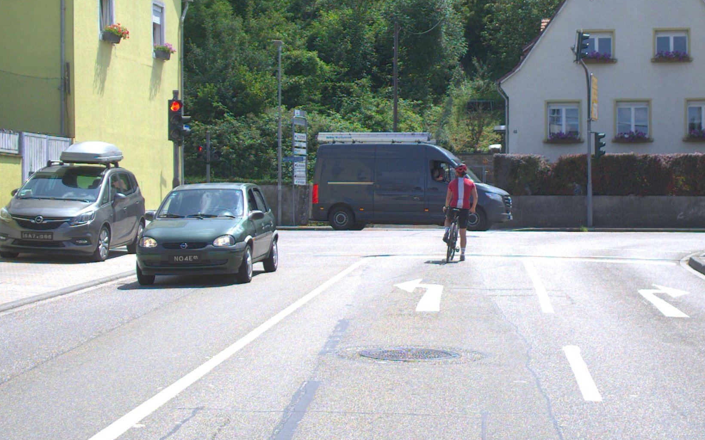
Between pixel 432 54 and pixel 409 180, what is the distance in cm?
3297

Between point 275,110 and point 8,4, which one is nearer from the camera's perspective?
point 8,4

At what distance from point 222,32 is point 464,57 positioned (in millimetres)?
16332

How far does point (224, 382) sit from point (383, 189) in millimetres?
32775

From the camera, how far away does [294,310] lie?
647 inches

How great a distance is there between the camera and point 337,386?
1082 centimetres

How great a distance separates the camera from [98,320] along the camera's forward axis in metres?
15.7

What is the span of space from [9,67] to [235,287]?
517 inches

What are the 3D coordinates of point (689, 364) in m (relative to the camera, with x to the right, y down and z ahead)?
(2.79, 1.19, 12.25)

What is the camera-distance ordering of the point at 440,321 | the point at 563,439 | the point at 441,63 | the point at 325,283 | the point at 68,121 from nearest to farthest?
the point at 563,439, the point at 440,321, the point at 325,283, the point at 68,121, the point at 441,63

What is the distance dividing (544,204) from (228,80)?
14.6 m

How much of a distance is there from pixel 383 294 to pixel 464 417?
9.18 meters

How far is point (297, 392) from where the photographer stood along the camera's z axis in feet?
34.7

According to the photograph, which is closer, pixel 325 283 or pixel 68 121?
pixel 325 283

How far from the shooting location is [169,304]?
1734 centimetres

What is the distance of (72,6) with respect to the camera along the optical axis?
30.9 metres

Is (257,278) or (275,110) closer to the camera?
(257,278)

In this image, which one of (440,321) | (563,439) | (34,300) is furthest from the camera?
(34,300)

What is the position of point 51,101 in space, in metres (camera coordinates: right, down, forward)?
(-6.33, -2.47, 31.01)

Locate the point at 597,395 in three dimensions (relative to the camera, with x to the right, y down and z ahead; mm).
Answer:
(1760, 1249, 10604)

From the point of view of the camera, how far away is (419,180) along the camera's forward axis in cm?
4330

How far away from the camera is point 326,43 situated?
73747 mm

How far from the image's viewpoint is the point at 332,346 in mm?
13194
